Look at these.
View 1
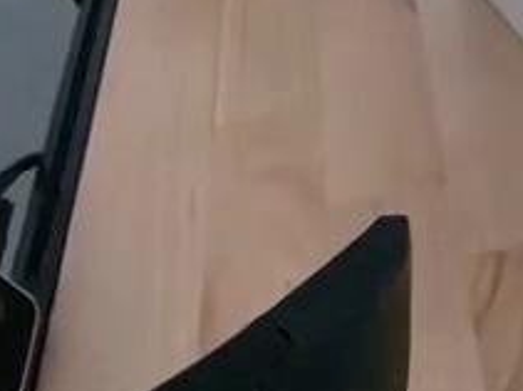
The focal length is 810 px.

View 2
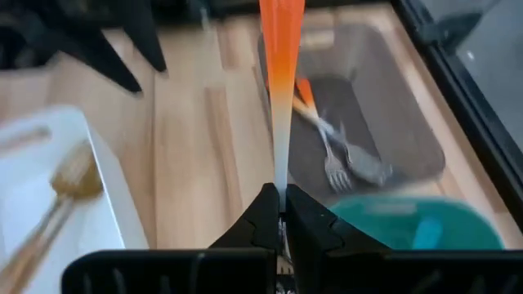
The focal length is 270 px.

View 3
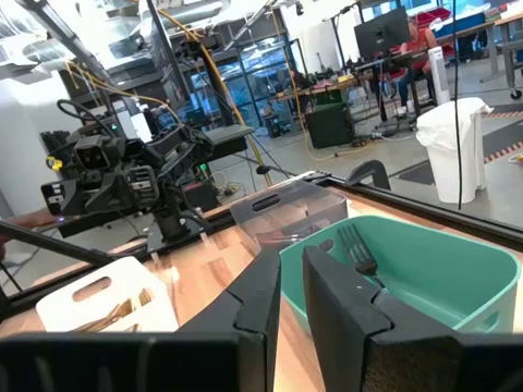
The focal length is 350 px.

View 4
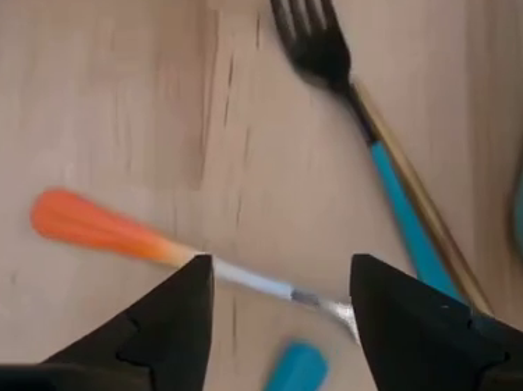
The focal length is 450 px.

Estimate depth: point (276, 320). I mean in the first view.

approx. 7.6cm

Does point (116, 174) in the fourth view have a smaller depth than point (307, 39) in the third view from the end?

yes

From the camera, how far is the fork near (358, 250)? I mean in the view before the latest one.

approx. 41.9cm

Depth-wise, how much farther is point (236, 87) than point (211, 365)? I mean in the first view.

approx. 28.7cm

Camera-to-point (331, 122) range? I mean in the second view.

approx. 33.2cm

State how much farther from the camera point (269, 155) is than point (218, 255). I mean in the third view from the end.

approx. 27.9cm

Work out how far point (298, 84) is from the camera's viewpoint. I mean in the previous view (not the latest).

approx. 507.9cm

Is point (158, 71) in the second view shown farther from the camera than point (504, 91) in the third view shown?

no

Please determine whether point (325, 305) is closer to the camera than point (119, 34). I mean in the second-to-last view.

yes

